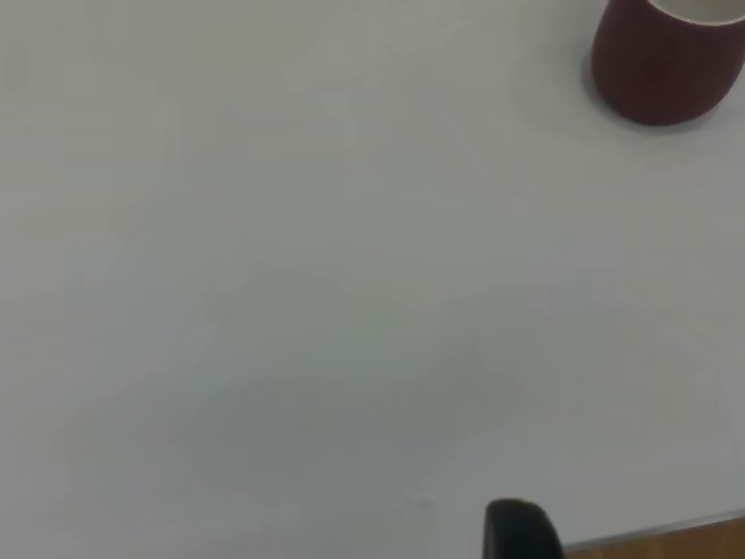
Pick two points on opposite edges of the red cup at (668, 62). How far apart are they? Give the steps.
Actual size ≈ 9.5 cm
Endpoints: (591, 62), (744, 62)
Size in pixels = 744 − 591 = 153 px
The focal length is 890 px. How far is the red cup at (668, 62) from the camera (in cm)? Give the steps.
Distance from the camera = focal length × actual size ÷ size in pixels = 890 × 9.5 ÷ 153 = 55.3 cm
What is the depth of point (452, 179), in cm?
58.0
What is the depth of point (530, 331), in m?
0.53
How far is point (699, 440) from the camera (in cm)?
50.3
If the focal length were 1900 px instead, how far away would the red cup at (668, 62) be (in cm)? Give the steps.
Distance from the camera = focal length × actual size ÷ size in pixels = 1900 × 9.5 ÷ 153 = 118.0 cm
